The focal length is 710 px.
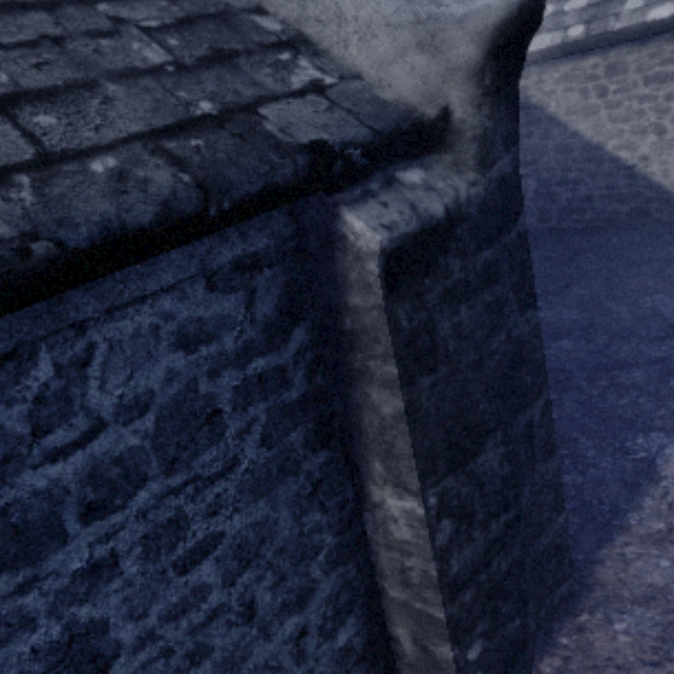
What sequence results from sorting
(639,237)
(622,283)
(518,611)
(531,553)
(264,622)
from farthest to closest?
(639,237)
(622,283)
(531,553)
(518,611)
(264,622)

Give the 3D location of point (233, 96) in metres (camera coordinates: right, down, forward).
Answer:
(-0.44, -0.98, 2.85)

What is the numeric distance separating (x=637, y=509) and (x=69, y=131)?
14.5 ft

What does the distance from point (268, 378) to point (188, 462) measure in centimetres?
50

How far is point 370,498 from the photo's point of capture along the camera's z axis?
11.0ft

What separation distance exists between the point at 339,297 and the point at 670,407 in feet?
14.2

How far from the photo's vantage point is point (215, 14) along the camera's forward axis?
129 inches

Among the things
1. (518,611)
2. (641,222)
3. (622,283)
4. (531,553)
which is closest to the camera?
(518,611)

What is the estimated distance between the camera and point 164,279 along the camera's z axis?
2.48m

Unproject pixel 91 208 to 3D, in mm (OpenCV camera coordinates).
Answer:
(-760, -394, 2068)

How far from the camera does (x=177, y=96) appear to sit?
2703 millimetres

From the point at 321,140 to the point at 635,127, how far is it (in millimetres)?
10008

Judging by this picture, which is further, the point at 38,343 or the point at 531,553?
the point at 531,553

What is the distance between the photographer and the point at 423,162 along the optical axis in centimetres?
329

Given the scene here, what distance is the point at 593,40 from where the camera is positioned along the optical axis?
11194mm

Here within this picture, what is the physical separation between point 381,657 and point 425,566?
0.63 m

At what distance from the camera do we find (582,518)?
16.9 ft

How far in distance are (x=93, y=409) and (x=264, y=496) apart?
0.92 metres

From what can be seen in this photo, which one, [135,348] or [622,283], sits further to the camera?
[622,283]

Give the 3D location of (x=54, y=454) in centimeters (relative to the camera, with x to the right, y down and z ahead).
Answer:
(-92, 38, 215)

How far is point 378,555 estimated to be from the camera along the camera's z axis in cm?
347

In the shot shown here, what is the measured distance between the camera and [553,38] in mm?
11606
